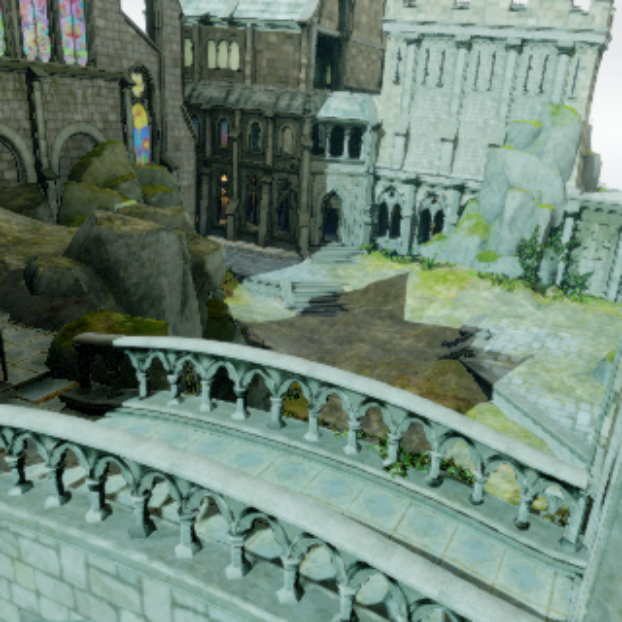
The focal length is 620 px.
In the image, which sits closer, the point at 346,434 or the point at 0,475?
the point at 0,475

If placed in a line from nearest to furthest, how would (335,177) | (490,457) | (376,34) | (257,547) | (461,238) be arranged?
(257,547) → (490,457) → (461,238) → (335,177) → (376,34)

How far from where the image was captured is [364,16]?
48.6 metres

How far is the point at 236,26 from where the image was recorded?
146 ft

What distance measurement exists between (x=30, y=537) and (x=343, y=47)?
43.4 metres

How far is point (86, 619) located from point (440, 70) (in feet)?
132

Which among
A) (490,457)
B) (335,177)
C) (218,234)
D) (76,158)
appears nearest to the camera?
(490,457)

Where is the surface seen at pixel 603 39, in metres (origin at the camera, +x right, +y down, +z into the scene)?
(17.14, -15.71, 36.17)

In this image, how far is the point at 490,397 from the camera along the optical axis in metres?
25.9

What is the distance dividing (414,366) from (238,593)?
23.5 m

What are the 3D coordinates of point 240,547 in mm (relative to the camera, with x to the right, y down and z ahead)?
(-755, 2586, 6694)

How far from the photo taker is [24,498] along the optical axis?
8157 millimetres

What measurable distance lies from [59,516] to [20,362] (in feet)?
21.2

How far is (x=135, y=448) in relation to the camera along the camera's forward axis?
22.9ft

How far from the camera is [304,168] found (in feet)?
141

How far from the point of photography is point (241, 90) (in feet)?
148

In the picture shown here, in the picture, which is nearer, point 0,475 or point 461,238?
point 0,475

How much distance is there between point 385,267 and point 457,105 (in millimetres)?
11382

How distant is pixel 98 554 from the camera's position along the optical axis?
7422mm

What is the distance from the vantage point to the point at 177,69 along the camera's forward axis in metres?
38.8

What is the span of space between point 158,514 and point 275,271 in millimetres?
32839

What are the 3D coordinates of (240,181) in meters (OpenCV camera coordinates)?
(-4.82, -9.04, 45.78)

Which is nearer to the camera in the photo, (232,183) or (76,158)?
(76,158)
